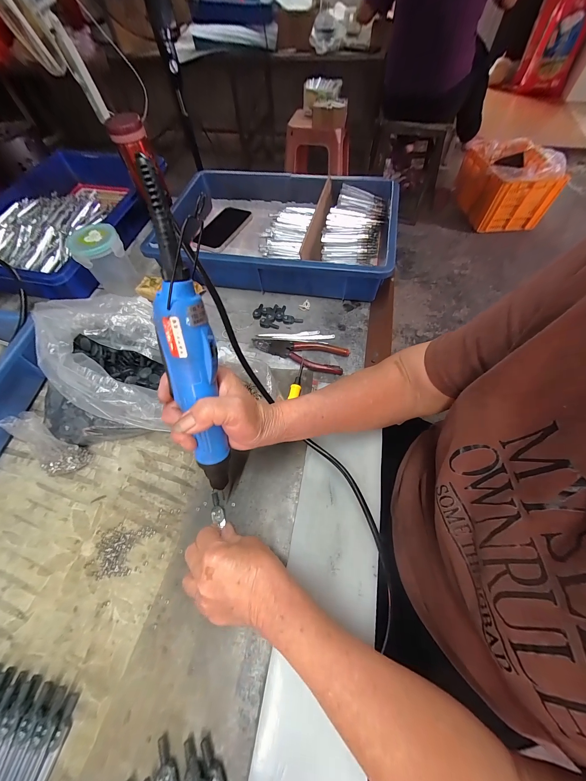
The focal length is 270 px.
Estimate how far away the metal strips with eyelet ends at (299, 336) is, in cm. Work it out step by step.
Edge pixels: (254, 337), (335, 337)
Physical span across the view ~ 13.6 cm
Apparent span = 335 - 254 = 81 px
Depth = focal length * physical span / apparent span = 270 * 13.6 / 81 = 45.3 cm
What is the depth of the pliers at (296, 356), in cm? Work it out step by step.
Edge pixels: (253, 343), (342, 368)
Physical span across the view ~ 14.8 cm
Apparent span = sqrt((342 - 253)**2 + (368 - 343)**2) = 92 px
Depth = focal length * physical span / apparent span = 270 * 14.8 / 92 = 43.4 cm
